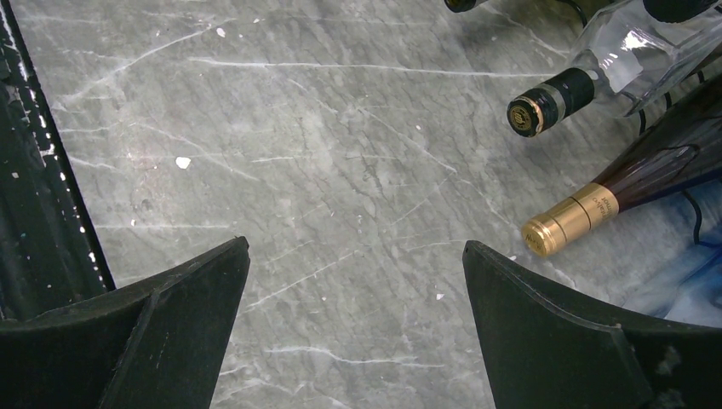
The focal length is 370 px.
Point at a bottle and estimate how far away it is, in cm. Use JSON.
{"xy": [648, 38], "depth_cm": 24.5}
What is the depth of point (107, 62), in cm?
27.4
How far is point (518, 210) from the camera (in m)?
0.302
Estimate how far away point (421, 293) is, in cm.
28.4
